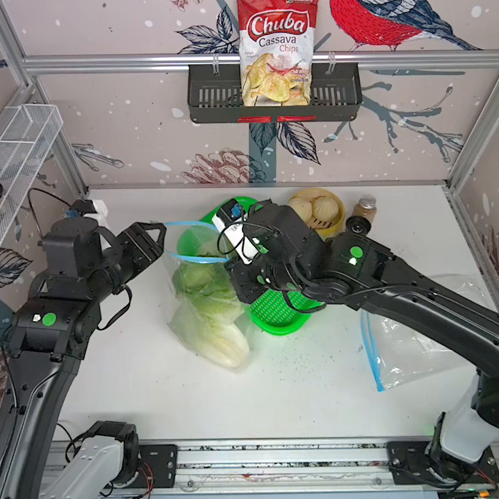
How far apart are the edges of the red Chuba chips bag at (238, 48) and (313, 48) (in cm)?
16.9
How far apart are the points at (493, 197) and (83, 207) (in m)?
1.083
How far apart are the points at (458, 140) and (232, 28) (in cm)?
75.8
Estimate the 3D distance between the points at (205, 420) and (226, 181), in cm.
71.1
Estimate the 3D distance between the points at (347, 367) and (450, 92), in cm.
77.9
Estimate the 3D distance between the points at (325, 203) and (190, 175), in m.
0.445
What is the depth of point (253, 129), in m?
1.153
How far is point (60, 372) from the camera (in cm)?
43.1
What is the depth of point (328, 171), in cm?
125.4
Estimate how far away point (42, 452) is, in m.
0.457
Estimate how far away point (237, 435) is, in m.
0.788
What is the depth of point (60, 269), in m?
0.482
